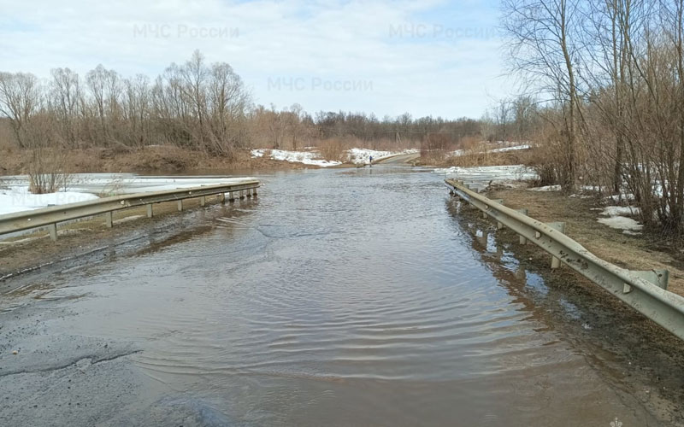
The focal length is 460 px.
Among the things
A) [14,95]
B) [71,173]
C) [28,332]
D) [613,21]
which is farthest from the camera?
[14,95]

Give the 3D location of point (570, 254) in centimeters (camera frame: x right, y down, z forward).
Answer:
(308, 55, 612)

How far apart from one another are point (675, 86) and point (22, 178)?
113 ft

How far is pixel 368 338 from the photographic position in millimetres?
4559

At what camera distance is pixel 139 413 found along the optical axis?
3.23 meters

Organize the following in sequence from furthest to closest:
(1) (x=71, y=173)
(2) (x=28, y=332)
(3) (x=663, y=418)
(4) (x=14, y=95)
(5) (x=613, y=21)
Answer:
(4) (x=14, y=95)
(1) (x=71, y=173)
(5) (x=613, y=21)
(2) (x=28, y=332)
(3) (x=663, y=418)

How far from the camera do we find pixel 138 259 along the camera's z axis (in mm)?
8250

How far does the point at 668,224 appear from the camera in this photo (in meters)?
8.49

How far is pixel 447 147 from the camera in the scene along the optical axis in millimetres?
70562

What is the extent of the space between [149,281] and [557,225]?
620cm

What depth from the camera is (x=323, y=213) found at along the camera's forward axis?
14.5m

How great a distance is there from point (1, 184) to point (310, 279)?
22034 mm

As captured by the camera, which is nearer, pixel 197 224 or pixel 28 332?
pixel 28 332

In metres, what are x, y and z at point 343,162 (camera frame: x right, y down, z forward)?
(0.21, -8.40, 75.12)

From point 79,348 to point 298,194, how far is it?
17363 mm

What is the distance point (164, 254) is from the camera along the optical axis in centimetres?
868

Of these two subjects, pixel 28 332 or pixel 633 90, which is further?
pixel 633 90

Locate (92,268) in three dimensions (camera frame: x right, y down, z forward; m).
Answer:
(-4.14, 0.92, 7.56)

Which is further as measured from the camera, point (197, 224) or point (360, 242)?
point (197, 224)

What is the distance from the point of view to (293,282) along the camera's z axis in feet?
21.9

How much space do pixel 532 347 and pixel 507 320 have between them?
2.37 feet

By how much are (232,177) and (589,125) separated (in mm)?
29573

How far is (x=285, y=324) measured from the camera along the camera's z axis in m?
4.96
